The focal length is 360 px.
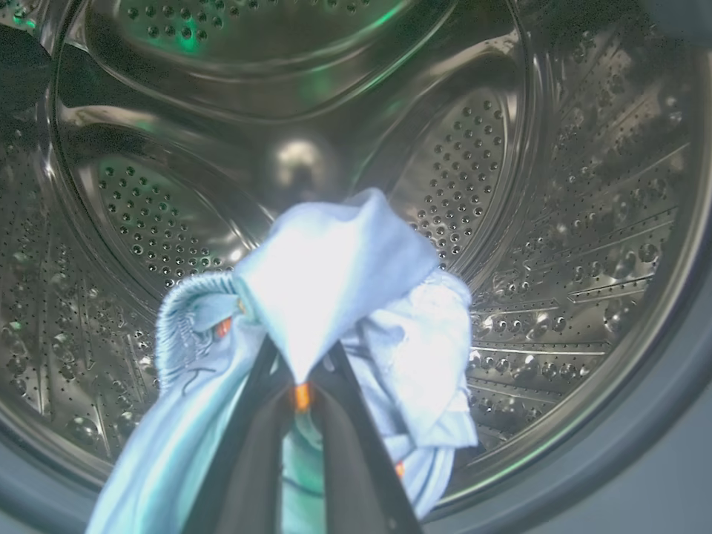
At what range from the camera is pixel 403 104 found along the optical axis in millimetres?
367

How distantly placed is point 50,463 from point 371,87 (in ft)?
1.233

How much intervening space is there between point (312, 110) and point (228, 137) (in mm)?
91

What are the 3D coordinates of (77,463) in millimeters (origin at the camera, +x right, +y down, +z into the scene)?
(-144, 103, 164)

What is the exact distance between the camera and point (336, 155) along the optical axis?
384 mm

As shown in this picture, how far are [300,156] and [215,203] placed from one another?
0.371ft

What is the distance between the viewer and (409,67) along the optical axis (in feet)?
1.145

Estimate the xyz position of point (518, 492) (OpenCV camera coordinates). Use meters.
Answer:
(0.081, 0.112, 0.178)

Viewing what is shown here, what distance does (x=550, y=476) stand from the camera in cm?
17.0

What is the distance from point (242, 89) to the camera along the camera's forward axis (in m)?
0.337

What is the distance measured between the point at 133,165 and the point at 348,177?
23.8 cm

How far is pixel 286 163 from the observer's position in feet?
1.242

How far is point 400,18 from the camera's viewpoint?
31.9 cm

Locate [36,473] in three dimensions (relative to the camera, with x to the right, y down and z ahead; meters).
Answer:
(-0.152, 0.099, 0.146)

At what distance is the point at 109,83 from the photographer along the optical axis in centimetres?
31.6

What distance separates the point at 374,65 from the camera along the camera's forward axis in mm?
343

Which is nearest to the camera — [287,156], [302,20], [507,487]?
[507,487]

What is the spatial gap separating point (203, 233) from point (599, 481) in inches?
15.54

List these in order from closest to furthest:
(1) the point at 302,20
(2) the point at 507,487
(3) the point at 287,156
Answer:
(2) the point at 507,487
(1) the point at 302,20
(3) the point at 287,156

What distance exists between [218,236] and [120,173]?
0.407 ft

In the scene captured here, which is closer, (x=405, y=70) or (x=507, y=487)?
(x=507, y=487)

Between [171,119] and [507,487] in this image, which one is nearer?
[507,487]

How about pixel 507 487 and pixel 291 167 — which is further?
pixel 291 167
